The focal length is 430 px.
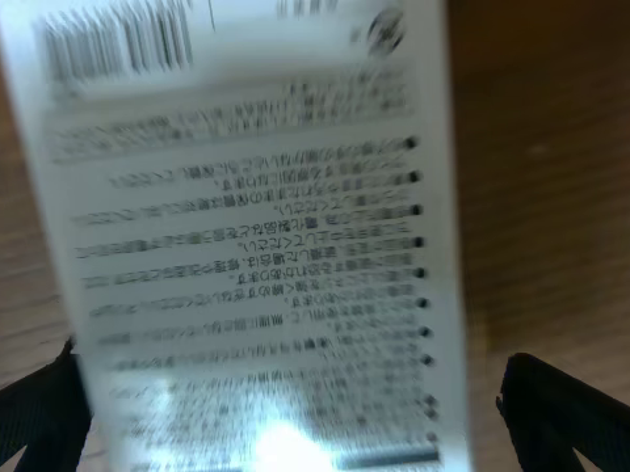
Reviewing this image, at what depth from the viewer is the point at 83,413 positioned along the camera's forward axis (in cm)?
8.9

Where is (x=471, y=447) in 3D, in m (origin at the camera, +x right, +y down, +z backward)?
(0.040, 0.055, -0.112)

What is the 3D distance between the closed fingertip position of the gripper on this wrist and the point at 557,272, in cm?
6.8

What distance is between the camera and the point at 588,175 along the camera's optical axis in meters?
0.099

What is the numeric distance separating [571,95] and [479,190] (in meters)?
0.028

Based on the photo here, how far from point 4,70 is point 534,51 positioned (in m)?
0.116

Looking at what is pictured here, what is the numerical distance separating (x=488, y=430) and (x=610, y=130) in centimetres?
7.8

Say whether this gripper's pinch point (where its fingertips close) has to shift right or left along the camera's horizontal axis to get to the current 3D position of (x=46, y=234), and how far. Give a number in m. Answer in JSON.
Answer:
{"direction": "left", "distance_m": 0.059}

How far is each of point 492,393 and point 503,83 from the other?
0.245 ft

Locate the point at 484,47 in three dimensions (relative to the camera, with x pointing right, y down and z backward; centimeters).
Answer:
(3.6, -4.1, -9.3)

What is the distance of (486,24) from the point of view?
0.092 metres

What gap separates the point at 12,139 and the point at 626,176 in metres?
0.140

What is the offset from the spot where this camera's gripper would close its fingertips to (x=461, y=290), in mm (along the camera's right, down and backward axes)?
(40, -21, -8)

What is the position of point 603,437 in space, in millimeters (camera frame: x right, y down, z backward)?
(45, 31, -68)

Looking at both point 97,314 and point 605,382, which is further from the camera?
point 605,382

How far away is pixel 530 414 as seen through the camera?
0.286 ft

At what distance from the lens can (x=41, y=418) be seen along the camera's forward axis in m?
0.075

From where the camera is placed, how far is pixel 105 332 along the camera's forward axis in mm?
84

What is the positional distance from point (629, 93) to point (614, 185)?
0.066ft

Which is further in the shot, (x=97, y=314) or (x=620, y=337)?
(x=620, y=337)

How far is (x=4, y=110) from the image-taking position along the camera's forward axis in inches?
3.63

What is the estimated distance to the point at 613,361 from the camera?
0.355ft

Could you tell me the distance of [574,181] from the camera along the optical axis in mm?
99
